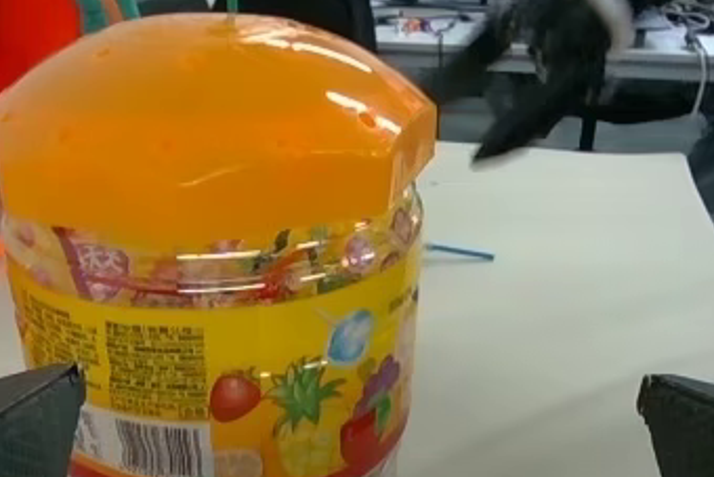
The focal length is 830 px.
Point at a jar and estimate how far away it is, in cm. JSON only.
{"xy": [215, 213], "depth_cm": 20.6}
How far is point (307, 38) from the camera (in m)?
0.240
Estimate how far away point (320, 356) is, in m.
0.235
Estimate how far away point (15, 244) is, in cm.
23.0
